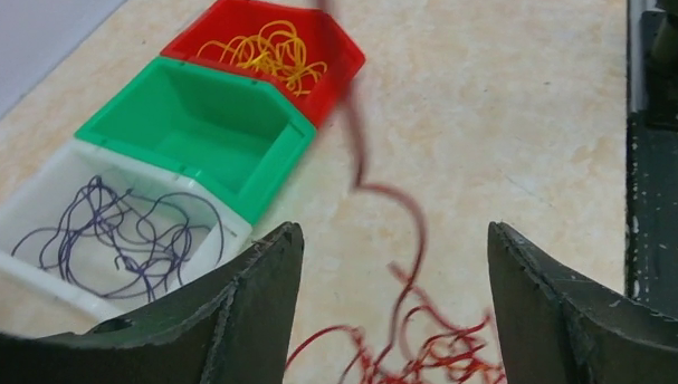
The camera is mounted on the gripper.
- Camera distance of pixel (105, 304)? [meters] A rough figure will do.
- About 0.36 m from the camera.
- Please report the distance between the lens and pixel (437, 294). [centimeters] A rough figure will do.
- Depth: 40 cm.
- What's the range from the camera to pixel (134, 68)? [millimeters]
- 645 mm, roughly.
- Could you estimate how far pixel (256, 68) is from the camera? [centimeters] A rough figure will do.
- I'd say 55 cm.
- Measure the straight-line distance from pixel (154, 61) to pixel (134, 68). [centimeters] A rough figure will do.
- Best guess: 15 cm.
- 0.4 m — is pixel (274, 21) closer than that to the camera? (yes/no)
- no
